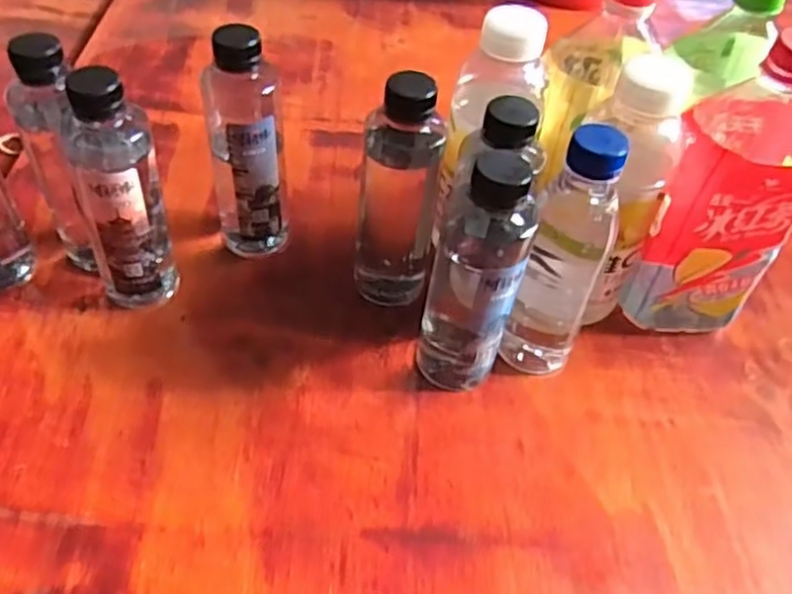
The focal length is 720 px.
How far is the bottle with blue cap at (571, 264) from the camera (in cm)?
46.2
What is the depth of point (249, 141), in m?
0.50
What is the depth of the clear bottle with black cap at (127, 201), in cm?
48.7
